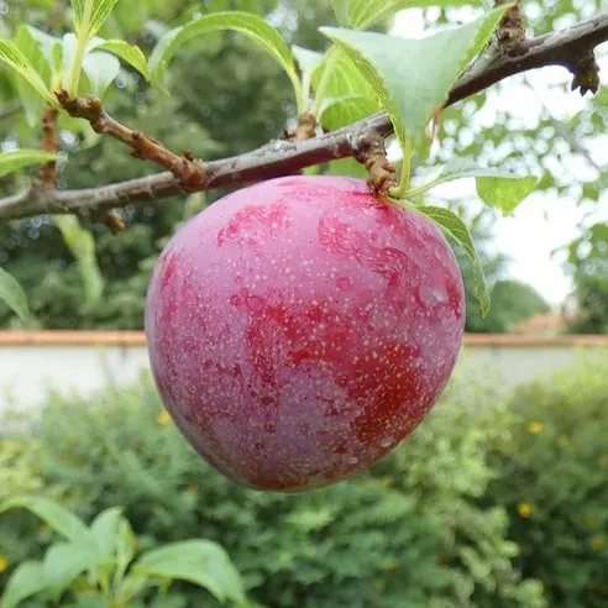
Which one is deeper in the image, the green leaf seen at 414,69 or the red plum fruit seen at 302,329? The red plum fruit is farther.
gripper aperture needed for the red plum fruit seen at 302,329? Around 5.3 cm, I'd say.
